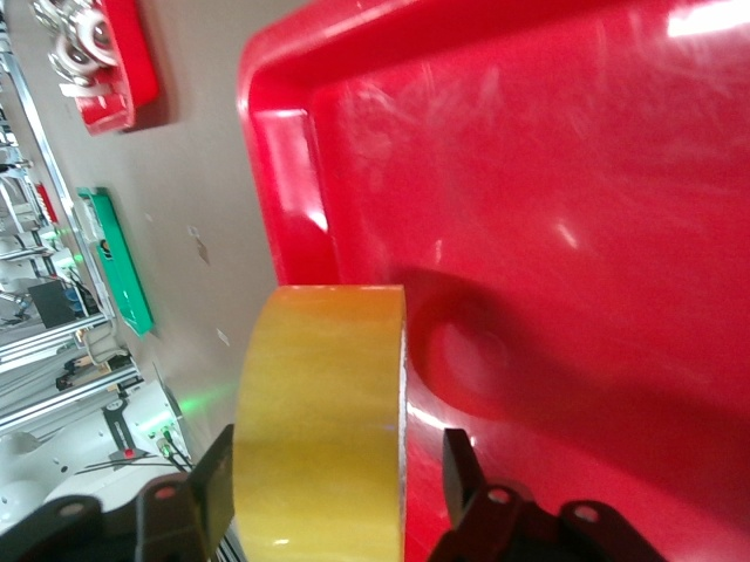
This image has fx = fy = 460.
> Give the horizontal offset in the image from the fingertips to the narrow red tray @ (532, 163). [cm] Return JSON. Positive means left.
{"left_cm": -6.0}
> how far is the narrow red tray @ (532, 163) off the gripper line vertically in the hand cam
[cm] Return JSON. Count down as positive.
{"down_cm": -10.0}
